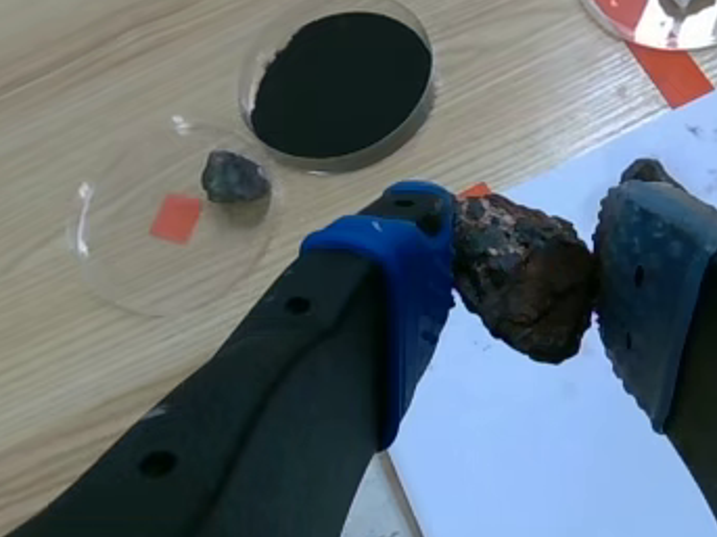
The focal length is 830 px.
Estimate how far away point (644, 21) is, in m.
0.360
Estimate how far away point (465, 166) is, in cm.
34.6
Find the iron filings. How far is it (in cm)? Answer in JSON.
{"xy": [339, 84], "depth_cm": 37.1}
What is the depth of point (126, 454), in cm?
7.9
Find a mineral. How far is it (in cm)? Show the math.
Pixel: (523, 281)
Edges: (494, 336), (542, 211)
Size in the image = √((542 - 494)² + (336 - 211)²) = 134 px
Physical size ≈ 2.4 cm
Depth = focal length · physical size / size in the image = 830 · 2.4 / 134 = 14.9 cm
